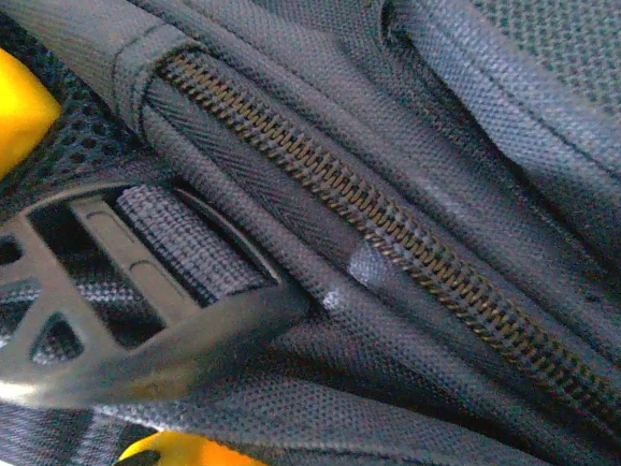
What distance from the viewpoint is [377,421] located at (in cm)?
6.7

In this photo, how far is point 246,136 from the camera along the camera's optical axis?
84 millimetres

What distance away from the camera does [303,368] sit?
3.14 inches

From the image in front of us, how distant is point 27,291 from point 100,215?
0.055 feet

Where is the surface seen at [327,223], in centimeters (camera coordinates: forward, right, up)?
(8.5, 0.3, 0.2)

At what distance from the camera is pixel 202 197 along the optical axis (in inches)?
3.33

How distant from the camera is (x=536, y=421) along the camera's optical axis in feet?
0.265

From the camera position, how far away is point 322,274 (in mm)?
81

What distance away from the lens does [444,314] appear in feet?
0.271

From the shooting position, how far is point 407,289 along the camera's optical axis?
0.083 m

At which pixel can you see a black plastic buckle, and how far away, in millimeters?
(123, 307), 70 millimeters

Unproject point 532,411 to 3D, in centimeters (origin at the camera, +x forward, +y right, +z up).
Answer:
(8.1, 4.3, -3.5)

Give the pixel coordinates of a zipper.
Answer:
[390, 253]

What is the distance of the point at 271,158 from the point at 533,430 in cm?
7.3

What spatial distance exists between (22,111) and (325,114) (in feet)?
0.176
